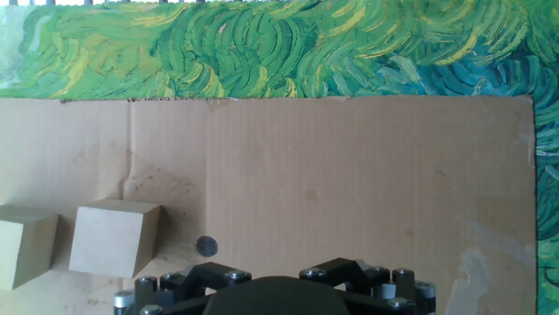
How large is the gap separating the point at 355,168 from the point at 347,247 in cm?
8.4

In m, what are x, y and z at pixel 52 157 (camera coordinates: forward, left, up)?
(0.413, 0.239, -0.004)

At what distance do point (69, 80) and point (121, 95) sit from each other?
0.06 metres

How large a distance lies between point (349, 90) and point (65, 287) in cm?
36.3

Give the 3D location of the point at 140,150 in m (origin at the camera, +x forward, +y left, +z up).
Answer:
(0.417, 0.149, 0.003)

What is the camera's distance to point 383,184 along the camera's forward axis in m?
0.42

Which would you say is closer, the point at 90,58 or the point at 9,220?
the point at 9,220

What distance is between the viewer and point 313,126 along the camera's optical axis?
422mm

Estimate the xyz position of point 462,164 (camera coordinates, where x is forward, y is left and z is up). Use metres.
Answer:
(0.424, -0.193, -0.011)

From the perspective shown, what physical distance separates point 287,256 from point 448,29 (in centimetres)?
30.0

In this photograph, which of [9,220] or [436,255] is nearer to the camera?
[9,220]

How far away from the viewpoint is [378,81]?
42.7cm

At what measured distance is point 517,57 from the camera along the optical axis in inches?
16.92

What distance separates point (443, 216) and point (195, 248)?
266 millimetres

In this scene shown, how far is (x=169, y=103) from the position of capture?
0.42 m

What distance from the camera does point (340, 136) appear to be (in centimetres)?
42.2

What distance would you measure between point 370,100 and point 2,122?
1.277ft

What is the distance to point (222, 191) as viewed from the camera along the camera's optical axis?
1.373 feet

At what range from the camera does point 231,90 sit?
425mm

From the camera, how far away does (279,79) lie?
1.397 ft
